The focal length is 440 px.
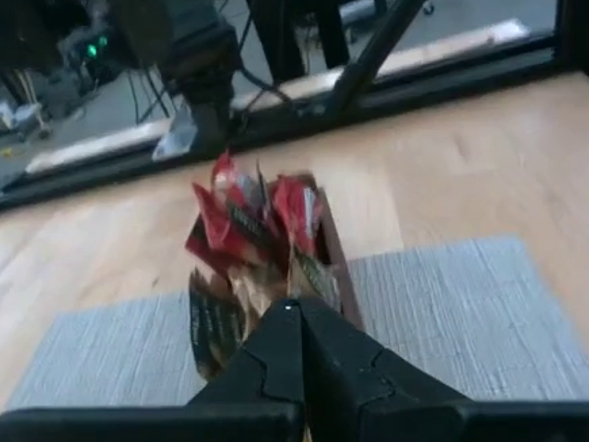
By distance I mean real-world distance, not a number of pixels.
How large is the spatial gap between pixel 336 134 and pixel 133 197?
23.8 centimetres

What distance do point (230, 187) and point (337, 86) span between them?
0.814 ft

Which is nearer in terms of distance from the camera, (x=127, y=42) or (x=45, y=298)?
(x=127, y=42)

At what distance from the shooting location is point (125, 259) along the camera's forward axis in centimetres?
39.6

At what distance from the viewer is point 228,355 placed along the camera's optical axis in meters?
0.185

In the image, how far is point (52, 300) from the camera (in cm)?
37.7

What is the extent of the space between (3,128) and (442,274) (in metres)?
4.797

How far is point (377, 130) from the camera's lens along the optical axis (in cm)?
45.1

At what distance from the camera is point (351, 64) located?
1.449 feet

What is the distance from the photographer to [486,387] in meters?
0.221

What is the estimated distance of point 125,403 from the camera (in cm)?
26.7

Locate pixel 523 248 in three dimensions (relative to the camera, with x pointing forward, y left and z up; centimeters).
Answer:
(28.4, -14.0, -1.7)

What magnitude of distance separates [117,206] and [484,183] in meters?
0.373

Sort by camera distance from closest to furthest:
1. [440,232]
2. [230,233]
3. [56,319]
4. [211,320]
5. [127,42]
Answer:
[127,42] → [211,320] → [230,233] → [440,232] → [56,319]

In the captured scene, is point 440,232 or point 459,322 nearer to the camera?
point 459,322

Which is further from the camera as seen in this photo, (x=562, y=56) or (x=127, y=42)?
(x=562, y=56)

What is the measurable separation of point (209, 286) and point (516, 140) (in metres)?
0.288

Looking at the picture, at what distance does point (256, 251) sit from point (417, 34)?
10.114 feet

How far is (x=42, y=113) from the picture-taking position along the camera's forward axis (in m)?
4.059

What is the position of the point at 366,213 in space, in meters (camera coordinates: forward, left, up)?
(0.353, -0.055, 0.006)

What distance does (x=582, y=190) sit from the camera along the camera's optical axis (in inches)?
12.20

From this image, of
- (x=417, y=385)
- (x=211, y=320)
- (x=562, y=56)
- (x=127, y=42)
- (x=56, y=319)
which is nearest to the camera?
(x=417, y=385)

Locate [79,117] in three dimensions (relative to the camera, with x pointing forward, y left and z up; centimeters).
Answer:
(392.2, 201.2, 96.9)
